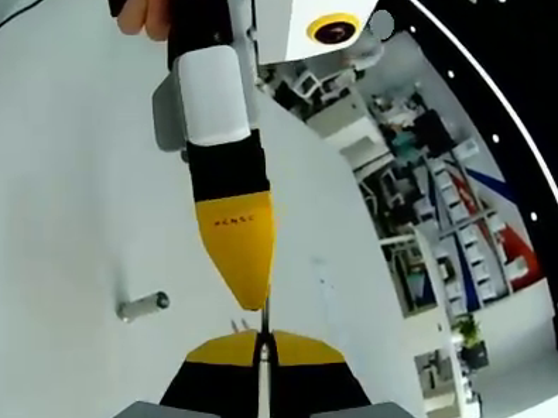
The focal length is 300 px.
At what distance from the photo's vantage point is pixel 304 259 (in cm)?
53.1

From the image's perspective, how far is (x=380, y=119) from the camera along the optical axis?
402.7 cm

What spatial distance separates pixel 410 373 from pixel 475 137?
5241 mm

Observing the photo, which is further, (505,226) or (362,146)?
(505,226)

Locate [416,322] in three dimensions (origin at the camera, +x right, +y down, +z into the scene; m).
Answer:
(1.308, 1.065, 2.481)

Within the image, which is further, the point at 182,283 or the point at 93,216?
the point at 182,283

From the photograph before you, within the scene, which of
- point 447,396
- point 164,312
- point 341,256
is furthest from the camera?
point 447,396

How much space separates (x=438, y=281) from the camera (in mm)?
3139

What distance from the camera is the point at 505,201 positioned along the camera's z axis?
4.282m

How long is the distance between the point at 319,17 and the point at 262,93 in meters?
0.641

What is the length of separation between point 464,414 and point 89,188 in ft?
11.496

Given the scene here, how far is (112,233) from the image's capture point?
0.796ft

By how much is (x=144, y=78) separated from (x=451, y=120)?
18.864 ft

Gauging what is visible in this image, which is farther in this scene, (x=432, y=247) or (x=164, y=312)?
(x=432, y=247)

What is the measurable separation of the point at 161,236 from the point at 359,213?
811 millimetres

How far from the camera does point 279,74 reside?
240.0 centimetres

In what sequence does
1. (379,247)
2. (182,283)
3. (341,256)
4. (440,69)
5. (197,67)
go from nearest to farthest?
(197,67)
(182,283)
(341,256)
(379,247)
(440,69)

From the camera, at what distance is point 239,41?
9.2cm

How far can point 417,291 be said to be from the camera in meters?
4.365

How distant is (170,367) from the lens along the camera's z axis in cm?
23.1

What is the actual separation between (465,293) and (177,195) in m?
5.225

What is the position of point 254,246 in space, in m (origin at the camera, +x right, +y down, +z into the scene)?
(-0.008, 0.013, 0.106)

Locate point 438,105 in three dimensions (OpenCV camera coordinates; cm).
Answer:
(306.2, -191.3, 486.9)
